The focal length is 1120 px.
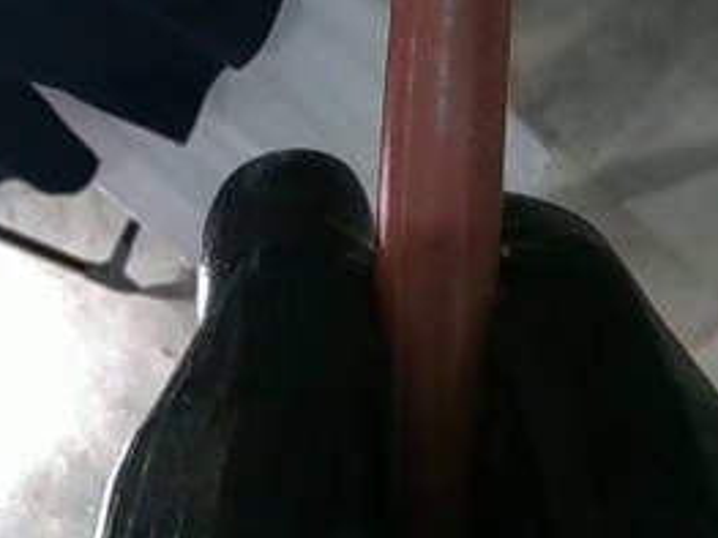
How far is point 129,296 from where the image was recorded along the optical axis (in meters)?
1.307

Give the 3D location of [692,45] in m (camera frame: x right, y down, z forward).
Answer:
(0.281, -0.190, 0.926)

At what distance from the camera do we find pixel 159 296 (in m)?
1.263

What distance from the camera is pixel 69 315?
4.510 ft

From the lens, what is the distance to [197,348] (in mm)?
68

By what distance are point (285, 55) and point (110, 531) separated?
77.2 centimetres

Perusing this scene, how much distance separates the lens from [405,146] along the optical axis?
0.070m

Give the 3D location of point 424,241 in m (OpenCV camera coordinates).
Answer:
(0.004, -0.002, 0.069)

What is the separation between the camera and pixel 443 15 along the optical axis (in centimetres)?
7.1

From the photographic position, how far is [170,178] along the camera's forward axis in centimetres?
93.7

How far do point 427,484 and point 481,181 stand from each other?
19mm

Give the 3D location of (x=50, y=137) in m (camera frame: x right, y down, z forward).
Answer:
(-0.249, -0.106, 0.879)

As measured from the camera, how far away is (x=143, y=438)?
0.066m

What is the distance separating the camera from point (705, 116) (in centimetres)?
89.7
